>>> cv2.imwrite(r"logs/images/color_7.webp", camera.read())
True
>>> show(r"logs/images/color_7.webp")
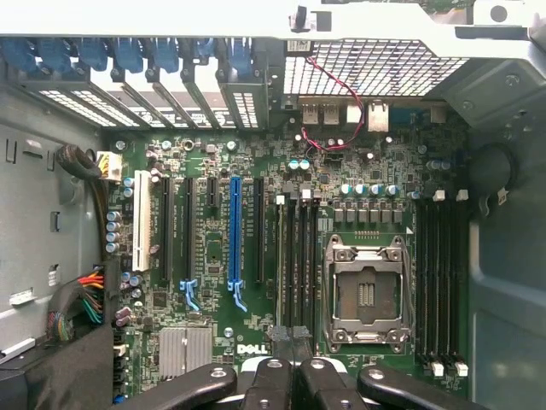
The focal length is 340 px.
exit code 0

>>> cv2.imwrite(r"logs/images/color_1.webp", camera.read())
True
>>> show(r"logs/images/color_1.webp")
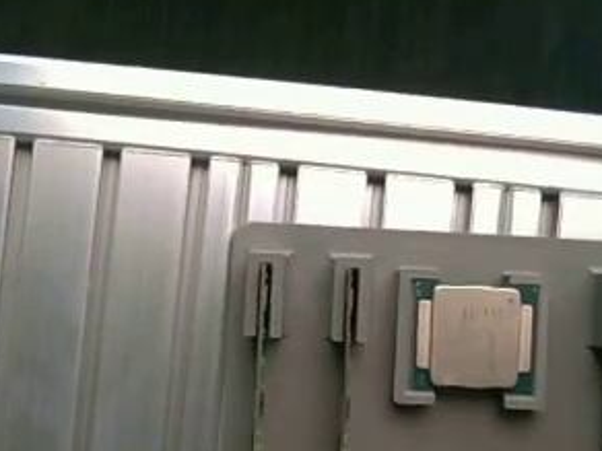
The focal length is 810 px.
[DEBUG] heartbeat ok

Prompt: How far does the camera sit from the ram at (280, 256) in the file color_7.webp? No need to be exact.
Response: Somewhere near 30 cm.

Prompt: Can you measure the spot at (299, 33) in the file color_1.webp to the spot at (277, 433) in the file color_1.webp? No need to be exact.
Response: Looks like 97 cm.

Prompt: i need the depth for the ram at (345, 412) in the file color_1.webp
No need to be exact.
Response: It's roughly 34 cm from the lens.

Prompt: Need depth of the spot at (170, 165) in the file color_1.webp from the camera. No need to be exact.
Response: The spot at (170, 165) in the file color_1.webp sits about 37 cm away.

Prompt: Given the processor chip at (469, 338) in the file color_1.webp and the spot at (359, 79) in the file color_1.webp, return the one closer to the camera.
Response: Pretty sure it's the processor chip at (469, 338) in the file color_1.webp.

